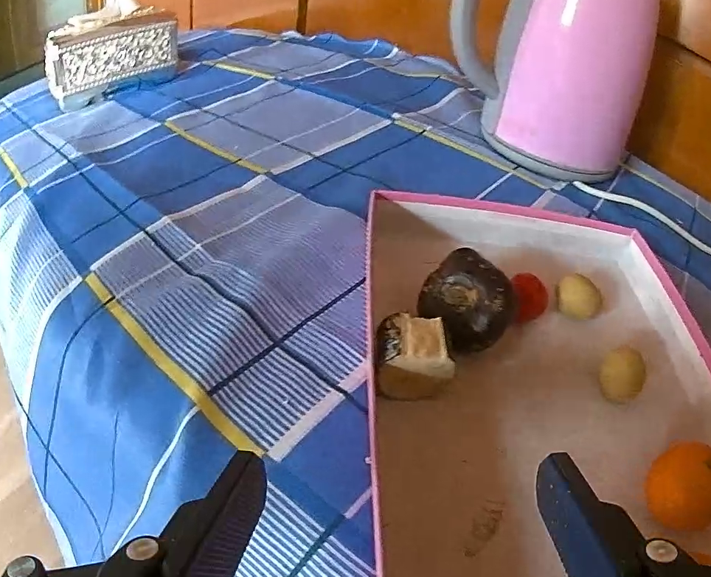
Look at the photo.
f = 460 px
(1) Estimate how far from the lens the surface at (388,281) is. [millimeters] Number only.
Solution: 246
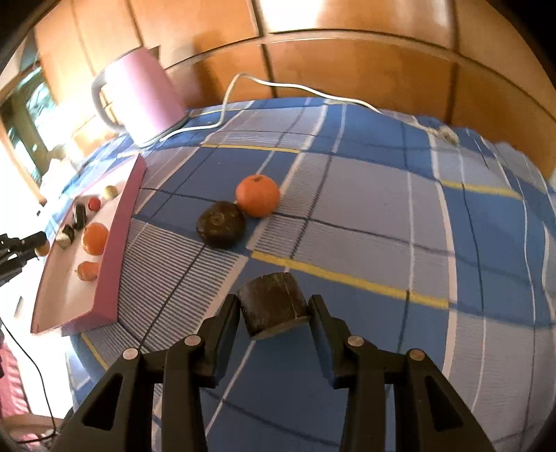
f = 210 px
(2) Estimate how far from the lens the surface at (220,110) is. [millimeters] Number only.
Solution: 405
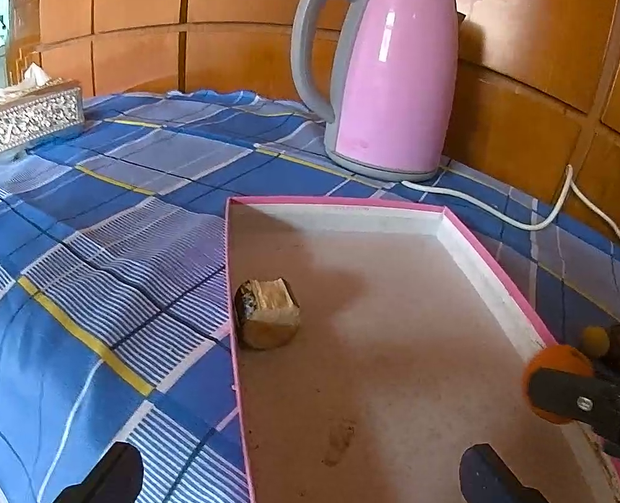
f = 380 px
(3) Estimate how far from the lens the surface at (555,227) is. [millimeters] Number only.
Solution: 431
